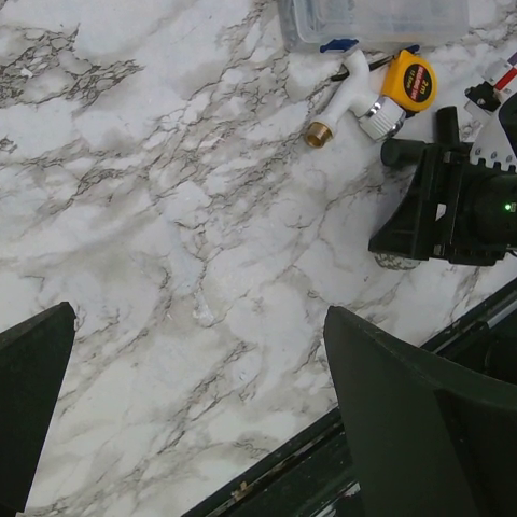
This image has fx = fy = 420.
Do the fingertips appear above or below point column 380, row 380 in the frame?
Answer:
above
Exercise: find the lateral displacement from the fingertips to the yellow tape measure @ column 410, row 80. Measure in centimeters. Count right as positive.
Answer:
20.9
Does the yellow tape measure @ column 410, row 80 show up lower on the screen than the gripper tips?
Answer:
no
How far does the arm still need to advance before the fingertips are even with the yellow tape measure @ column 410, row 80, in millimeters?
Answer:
344
